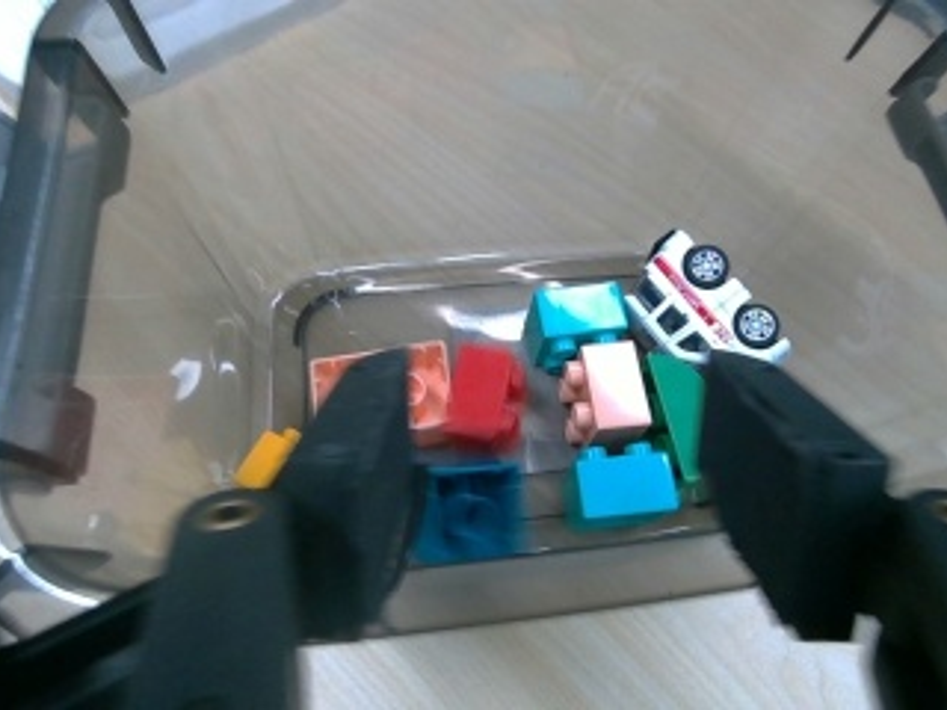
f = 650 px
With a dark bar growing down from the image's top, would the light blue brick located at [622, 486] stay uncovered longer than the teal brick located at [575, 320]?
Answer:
yes
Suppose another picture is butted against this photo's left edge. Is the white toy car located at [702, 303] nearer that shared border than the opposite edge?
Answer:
no
